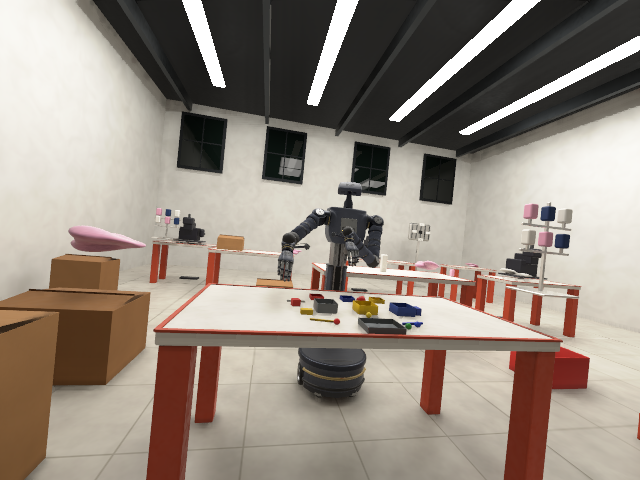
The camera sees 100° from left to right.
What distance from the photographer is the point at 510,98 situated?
580.5 cm

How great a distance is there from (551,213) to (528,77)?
4.444m

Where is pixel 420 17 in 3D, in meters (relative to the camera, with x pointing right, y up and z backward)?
(1.390, 3.076, -3.700)

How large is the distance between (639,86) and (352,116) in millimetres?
5482

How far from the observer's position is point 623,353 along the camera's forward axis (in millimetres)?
3529

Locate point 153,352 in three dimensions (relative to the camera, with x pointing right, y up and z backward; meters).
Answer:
(-1.442, -0.975, -2.318)

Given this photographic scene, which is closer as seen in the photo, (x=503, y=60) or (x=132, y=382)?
(x=132, y=382)

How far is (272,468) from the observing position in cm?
128.3

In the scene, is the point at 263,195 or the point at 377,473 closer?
the point at 377,473

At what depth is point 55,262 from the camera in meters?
3.333

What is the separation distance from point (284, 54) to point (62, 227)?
4.773 m

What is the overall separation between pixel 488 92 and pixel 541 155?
2.568 m

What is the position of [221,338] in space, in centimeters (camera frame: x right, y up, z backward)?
(-32.5, -32.5, -88.2)

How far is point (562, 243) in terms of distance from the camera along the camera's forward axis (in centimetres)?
234.0

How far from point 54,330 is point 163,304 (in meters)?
2.754

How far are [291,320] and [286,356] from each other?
5.300 ft

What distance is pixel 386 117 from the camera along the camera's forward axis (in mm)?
7211

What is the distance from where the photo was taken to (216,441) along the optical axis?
1.414 metres

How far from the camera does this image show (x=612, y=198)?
5.321m

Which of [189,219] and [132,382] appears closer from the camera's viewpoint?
[132,382]

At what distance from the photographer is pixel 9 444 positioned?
1030 millimetres

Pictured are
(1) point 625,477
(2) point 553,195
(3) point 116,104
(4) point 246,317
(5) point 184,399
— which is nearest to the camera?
(5) point 184,399

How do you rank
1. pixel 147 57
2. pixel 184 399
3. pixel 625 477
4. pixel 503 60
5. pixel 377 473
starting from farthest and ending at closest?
pixel 147 57 → pixel 503 60 → pixel 625 477 → pixel 377 473 → pixel 184 399
